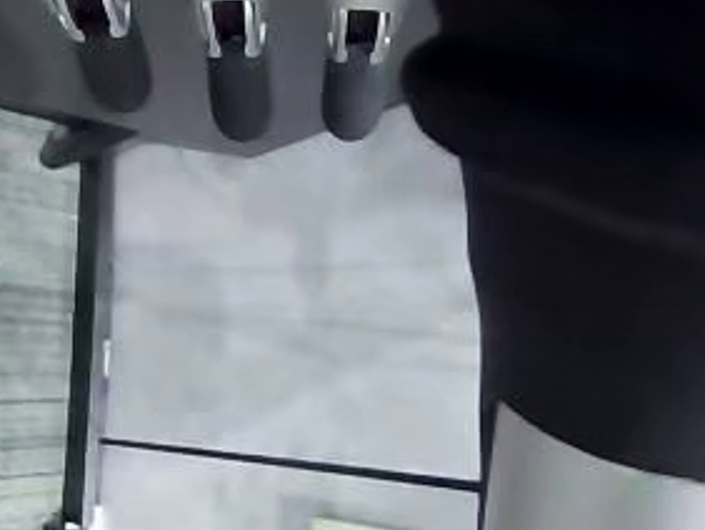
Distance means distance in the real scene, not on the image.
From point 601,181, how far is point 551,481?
0.089ft

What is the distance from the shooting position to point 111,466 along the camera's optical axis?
696 millimetres

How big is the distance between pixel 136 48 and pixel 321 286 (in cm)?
38.0

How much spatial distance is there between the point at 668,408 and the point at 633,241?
0.013 meters

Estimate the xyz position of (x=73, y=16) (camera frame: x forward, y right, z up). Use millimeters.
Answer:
(122, -44, 40)

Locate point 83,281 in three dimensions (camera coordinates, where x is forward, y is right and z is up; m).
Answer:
(0.735, -0.256, -0.015)

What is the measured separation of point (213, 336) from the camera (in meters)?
0.598

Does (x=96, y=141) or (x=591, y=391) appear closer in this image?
(x=591, y=391)

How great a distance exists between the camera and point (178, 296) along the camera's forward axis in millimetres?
641

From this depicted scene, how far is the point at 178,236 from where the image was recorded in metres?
0.649

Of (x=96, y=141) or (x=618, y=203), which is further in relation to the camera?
(x=96, y=141)

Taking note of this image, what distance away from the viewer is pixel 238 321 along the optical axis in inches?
22.69

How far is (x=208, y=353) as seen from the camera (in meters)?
0.602

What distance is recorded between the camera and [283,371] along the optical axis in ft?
1.745

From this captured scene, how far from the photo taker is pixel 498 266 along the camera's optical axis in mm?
60

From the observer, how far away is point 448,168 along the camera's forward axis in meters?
0.436

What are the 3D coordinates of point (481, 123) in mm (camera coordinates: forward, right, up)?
(53, 9, 10)

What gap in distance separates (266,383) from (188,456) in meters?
0.112

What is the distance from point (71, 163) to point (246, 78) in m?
0.635

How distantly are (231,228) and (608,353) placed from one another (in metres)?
0.550
